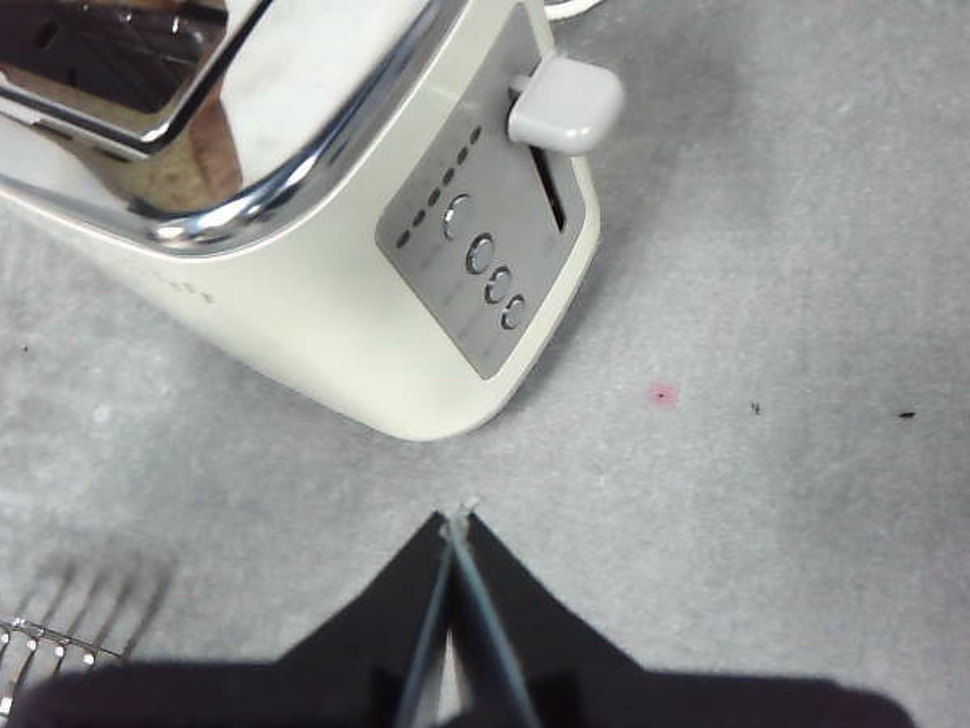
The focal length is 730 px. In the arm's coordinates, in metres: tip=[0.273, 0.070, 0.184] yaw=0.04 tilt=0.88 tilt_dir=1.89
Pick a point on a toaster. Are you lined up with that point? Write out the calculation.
Toaster: at (344, 184)
Going straight down, the gripper lands at: (606, 644)
Offset right in the image ≈ -0.031 m
Offset up in the image ≈ 0.088 m
Image right, in the arm's axes = (cos(yaw), sin(yaw)) = (cos(0.04), sin(0.04)) = (0.999, 0.040)
Image up, in the arm's axes = (-sin(yaw), cos(yaw)) = (-0.040, 0.999)
Move = offset right × image right + offset up × image up = -0.031 × (0.999, 0.040) + 0.088 × (-0.040, 0.999) = (-0.034, 0.087) m
Target = tip + move = (0.273, 0.070) + (-0.034, 0.087) = (0.239, 0.157) m
Distance to move = √((-0.034)² + 0.087²) = 0.093 m
Lined up (within 0.02 m)? 0.093 ≥ 0.02, so no
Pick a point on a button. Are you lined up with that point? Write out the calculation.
Button: at (480, 254)
Going straight down, the gripper lands at: (606, 644)
Offset right in the image ≈ -0.016 m
Offset up in the image ≈ 0.109 m
Image right, in the arm's axes = (cos(yaw), sin(yaw)) = (cos(0.04), sin(0.04)) = (0.999, 0.040)
Image up, in the arm's axes = (-sin(yaw), cos(yaw)) = (-0.040, 0.999)
Move = offset right × image right + offset up × image up = -0.016 × (0.999, 0.040) + 0.109 × (-0.040, 0.999) = (-0.020, 0.108) m
Target = tip + move = (0.273, 0.070) + (-0.020, 0.108) = (0.253, 0.178) m
Distance to move = √((-0.020)² + 0.108²) = 0.110 m
Lined up (within 0.02 m)? 0.110 ≥ 0.02, so no
